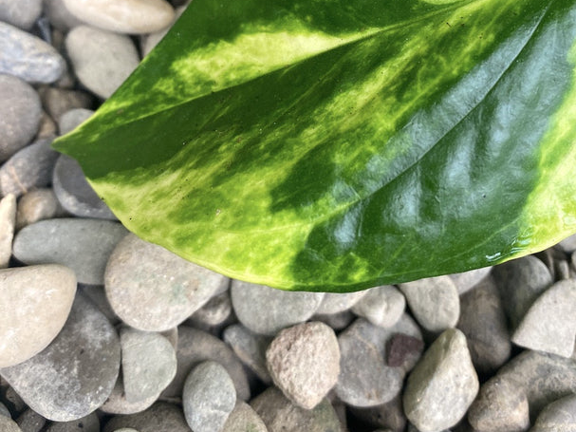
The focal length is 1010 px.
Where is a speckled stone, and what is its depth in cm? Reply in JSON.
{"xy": [155, 285], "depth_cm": 25.5}
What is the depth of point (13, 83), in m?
0.287
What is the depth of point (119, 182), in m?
0.235
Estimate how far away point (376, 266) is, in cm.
22.2
